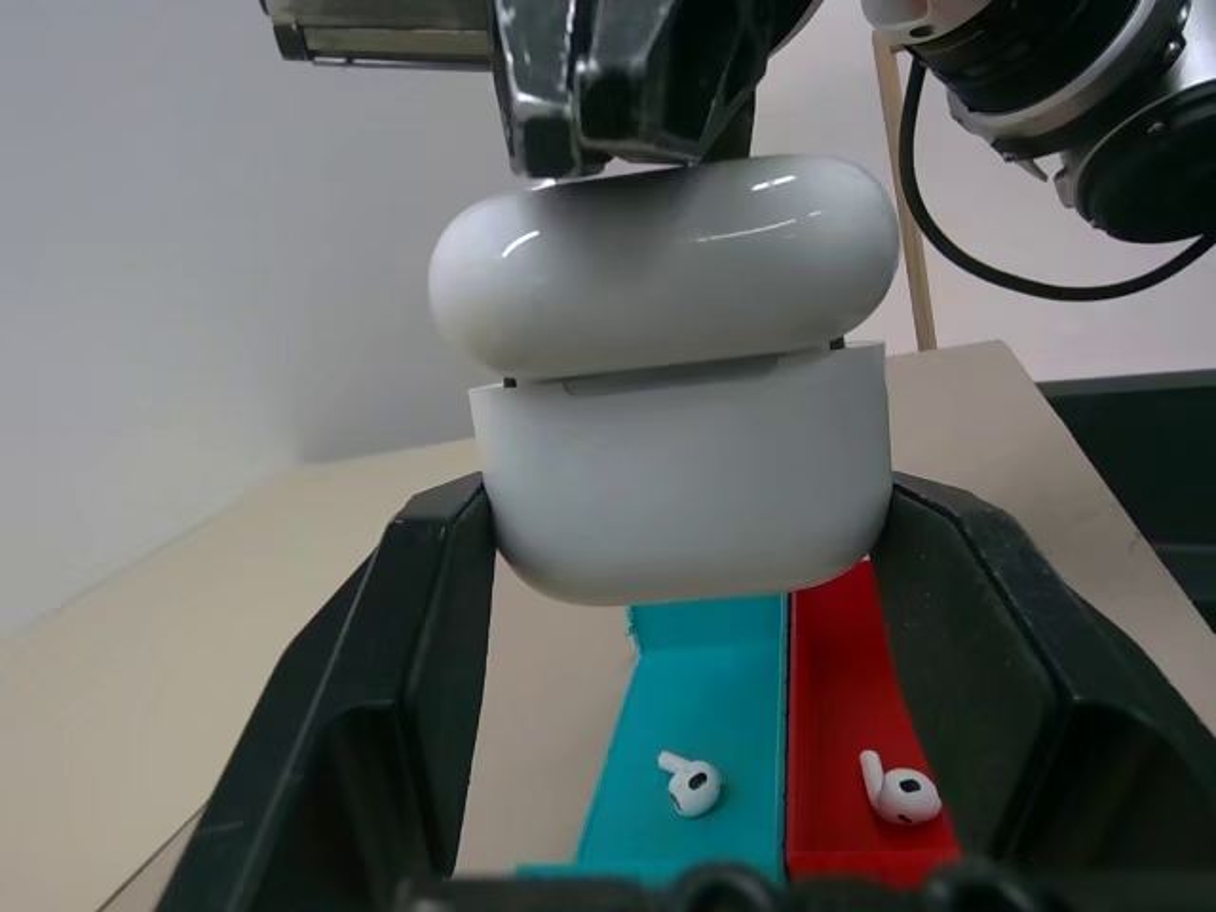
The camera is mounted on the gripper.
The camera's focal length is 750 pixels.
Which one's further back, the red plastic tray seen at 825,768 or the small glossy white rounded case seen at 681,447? red plastic tray
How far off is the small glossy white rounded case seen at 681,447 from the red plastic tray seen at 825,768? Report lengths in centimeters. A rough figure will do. 19
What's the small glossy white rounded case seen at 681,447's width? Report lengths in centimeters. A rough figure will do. 5
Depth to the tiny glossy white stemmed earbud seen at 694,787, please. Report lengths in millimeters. 235
